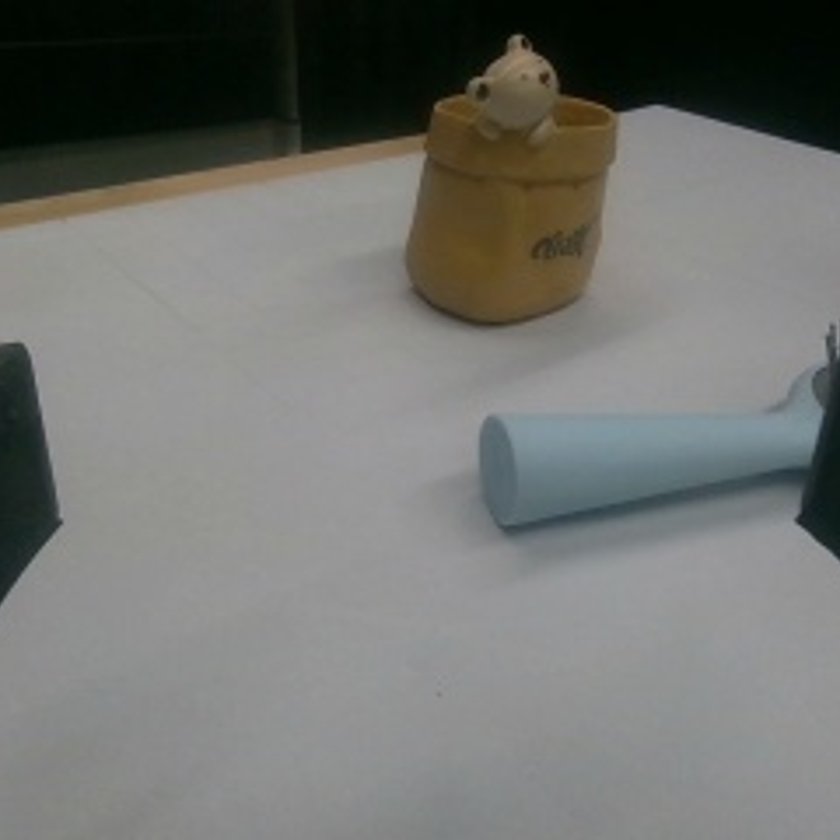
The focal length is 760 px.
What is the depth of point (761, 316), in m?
0.334
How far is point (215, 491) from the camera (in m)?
0.221
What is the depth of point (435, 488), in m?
0.227
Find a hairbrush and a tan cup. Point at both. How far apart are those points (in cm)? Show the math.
Hairbrush: pixel (565, 463), depth ≈ 20.0 cm
Tan cup: pixel (509, 218), depth ≈ 28.9 cm
Gap across the image ≈ 8.8 cm
Depth gap = 28.9 - 20.0 = 8.9 cm
Distance = sqrt(gap across the image^2 + depth gap^2) = sqrt(8.8^2 + 8.9^2) = 12.5 cm
